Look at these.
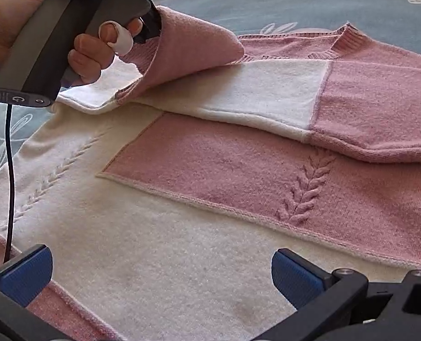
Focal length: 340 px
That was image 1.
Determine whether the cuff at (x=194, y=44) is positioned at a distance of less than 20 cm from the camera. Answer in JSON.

{"value": false}

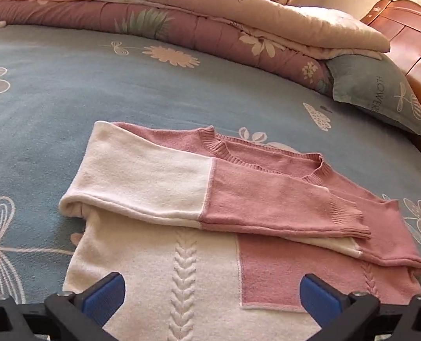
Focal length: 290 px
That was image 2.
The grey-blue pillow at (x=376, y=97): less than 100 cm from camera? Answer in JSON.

{"value": true}

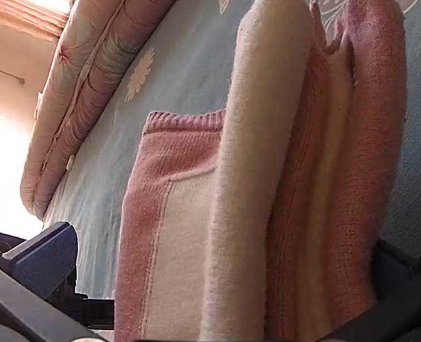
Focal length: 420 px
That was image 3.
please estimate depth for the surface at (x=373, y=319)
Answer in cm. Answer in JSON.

{"value_cm": 6.8}

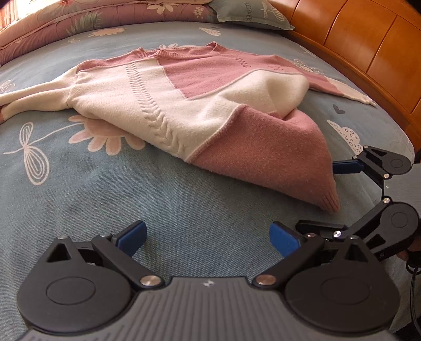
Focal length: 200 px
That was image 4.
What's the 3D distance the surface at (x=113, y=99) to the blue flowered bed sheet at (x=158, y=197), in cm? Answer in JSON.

{"value_cm": 14.8}

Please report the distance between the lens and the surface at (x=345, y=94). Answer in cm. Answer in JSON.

{"value_cm": 41.2}

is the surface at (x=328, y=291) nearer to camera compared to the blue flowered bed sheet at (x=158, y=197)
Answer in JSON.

{"value": true}

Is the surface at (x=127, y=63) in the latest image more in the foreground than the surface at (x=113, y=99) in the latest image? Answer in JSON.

{"value": false}

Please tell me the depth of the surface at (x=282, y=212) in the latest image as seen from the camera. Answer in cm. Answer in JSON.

{"value_cm": 18.6}

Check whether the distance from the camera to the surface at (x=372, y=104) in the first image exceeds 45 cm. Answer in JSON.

{"value": false}

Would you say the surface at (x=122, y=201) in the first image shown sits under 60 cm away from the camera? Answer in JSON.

{"value": true}

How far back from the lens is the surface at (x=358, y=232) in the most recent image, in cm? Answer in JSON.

{"value_cm": 12.4}

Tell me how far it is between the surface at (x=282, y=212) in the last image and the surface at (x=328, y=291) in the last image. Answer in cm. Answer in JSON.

{"value_cm": 14.3}

